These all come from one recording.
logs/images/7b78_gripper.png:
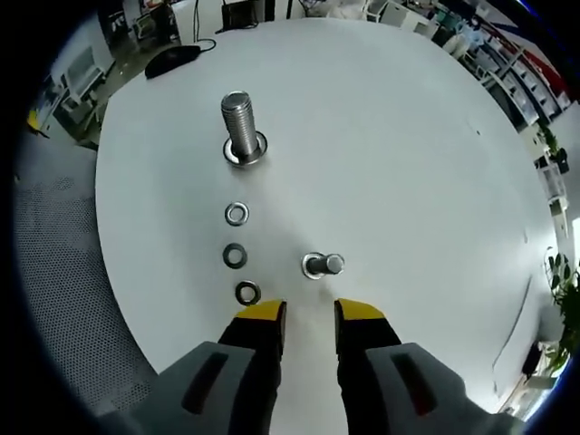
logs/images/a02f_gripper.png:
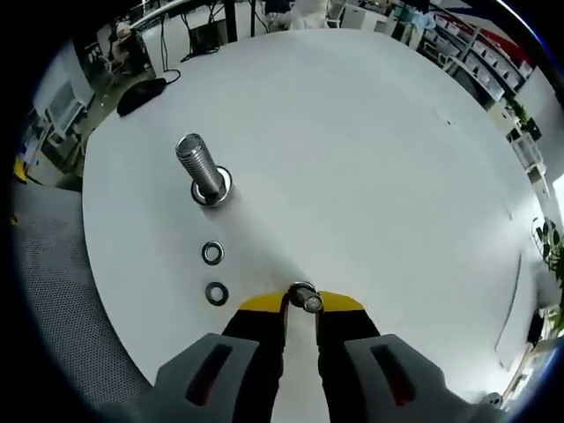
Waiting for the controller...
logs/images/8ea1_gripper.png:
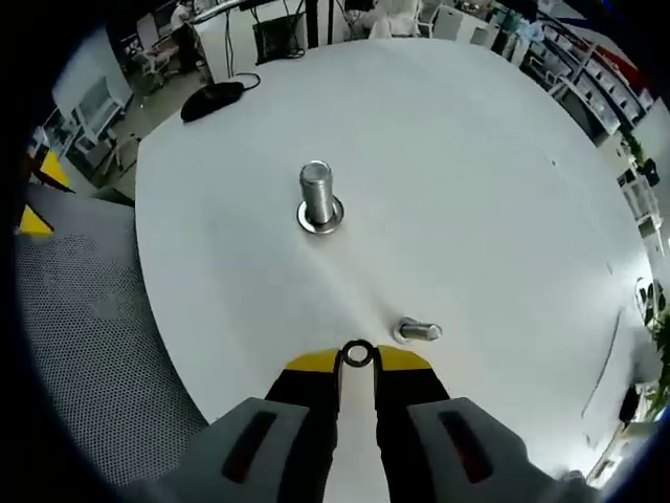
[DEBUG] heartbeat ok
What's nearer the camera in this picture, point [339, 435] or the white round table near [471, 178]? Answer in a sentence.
Point [339, 435] is in front.
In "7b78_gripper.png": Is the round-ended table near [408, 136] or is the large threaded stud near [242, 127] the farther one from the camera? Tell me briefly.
The round-ended table, by depth.
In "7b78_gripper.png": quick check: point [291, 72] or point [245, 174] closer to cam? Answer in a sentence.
It's point [245, 174].
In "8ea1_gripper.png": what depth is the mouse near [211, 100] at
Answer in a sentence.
The camera is 22.7 centimetres from the mouse near [211, 100].
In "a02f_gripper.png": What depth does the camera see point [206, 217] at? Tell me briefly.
Close to 14.6 centimetres.
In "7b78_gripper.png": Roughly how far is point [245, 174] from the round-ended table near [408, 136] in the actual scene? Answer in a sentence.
It comes to 18.6 centimetres.
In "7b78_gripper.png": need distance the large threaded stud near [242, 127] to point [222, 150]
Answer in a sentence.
That's roughly 5.8 centimetres.
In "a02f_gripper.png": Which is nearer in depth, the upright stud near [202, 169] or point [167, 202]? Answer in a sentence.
The upright stud near [202, 169] sits closer.
